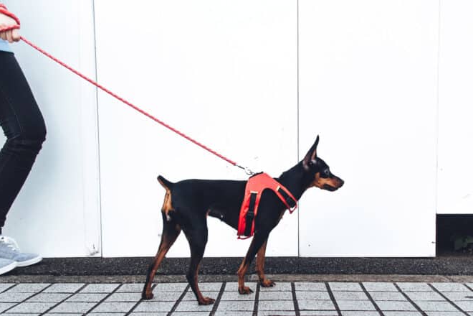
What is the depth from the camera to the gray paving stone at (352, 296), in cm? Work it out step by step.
Edges: (333, 295), (366, 295)
Actual span parallel to the image plane ≈ 19.2 cm
Span in pixels = 366 - 333 = 33 px
Focal length ≈ 410 px
Depth = focal length · actual span / span in pixels = 410 · 19.2 / 33 = 238.5 cm
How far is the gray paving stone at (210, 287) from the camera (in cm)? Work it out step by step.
Edges: (199, 287), (221, 286)
Actual span parallel to the image plane ≈ 13.8 cm
Span in pixels = √((221 - 199)² + (287 - 286)²) = 22 px
Depth = focal length · actual span / span in pixels = 410 · 13.8 / 22 = 257.2 cm
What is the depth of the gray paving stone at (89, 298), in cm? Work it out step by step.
Edges: (66, 300), (107, 294)
Actual span parallel to the image plane ≈ 24.7 cm
Span in pixels = √((107 - 66)² + (300 - 294)²) = 41 px
Depth = focal length · actual span / span in pixels = 410 · 24.7 / 41 = 247.0 cm
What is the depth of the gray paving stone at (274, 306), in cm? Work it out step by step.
Edges: (258, 305), (293, 305)
Actual span parallel to the image plane ≈ 19.4 cm
Span in pixels = 293 - 258 = 35 px
Depth = focal length · actual span / span in pixels = 410 · 19.4 / 35 = 227.3 cm
